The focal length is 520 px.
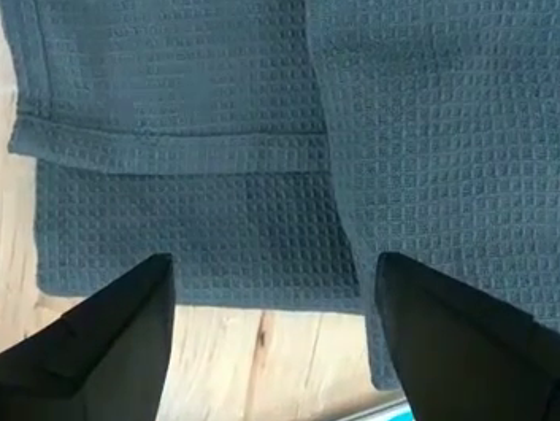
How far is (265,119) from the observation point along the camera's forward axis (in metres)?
0.186

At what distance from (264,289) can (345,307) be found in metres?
0.031

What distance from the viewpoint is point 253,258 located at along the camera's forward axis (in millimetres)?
194

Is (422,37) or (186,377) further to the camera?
(186,377)

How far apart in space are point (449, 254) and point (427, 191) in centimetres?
2.0

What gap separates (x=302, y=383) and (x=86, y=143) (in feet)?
0.429

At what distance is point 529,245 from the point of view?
0.165 meters

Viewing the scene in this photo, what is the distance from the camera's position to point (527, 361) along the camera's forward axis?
0.216 ft

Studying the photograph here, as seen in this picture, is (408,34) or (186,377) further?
(186,377)

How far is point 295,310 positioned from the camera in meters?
0.201

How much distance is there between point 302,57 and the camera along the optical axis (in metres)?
0.179

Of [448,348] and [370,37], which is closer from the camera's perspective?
[448,348]

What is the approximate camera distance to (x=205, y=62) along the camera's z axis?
0.178 m

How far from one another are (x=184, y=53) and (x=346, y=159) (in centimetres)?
6.8

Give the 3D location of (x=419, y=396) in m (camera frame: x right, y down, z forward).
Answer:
(0.023, 0.032, 0.093)

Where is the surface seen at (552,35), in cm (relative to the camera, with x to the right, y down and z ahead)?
(7.9, -5.2, 15.9)

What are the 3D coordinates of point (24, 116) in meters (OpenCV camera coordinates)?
(-0.094, -0.034, 0.177)

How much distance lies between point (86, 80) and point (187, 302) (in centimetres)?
9.3

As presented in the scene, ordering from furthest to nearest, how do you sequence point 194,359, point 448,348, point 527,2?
point 194,359, point 527,2, point 448,348

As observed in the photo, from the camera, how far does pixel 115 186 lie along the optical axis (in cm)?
18.9

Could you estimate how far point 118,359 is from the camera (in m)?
0.067

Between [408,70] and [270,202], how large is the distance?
0.067 metres

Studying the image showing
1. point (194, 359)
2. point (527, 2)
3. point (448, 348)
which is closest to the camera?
point (448, 348)
